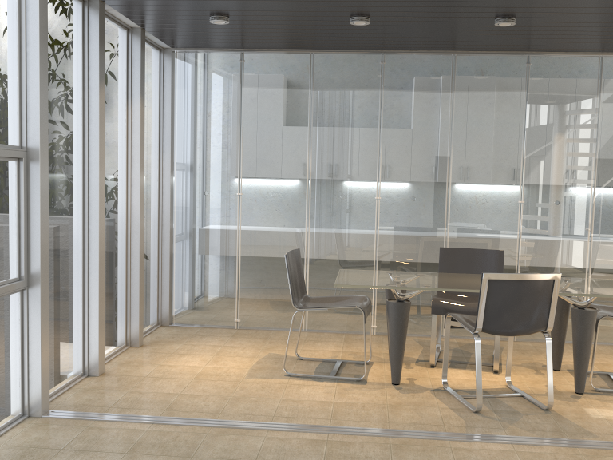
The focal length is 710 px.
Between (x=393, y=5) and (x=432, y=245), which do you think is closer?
(x=393, y=5)

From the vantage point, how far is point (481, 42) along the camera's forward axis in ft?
20.1

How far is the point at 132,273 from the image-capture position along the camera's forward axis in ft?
19.9

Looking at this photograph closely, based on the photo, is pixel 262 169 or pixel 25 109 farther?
pixel 262 169

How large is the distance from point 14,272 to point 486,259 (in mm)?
3801

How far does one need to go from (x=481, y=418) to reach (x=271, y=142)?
341 cm

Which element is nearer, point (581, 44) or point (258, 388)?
point (258, 388)

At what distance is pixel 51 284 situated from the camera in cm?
463

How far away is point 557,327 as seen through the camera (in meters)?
5.62

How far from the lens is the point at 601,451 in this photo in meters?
3.95

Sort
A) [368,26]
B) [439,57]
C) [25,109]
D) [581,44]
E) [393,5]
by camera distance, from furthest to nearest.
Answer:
[439,57], [581,44], [368,26], [393,5], [25,109]

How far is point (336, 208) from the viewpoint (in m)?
6.80

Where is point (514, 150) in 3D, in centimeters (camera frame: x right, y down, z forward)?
(193, -74, 658)

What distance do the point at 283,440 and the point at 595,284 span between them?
2.81m

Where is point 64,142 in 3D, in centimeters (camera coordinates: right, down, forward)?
(-163, -59, 476)

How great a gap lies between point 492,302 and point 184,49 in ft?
13.0

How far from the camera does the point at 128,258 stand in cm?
604

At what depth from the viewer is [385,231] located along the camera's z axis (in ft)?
22.1

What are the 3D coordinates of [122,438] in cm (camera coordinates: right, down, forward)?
(-103, 117, 396)

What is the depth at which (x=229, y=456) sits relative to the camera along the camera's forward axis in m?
3.75

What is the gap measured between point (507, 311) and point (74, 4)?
3553 millimetres

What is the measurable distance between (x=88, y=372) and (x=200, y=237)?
2.07 metres

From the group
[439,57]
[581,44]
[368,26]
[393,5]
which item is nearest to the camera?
[393,5]
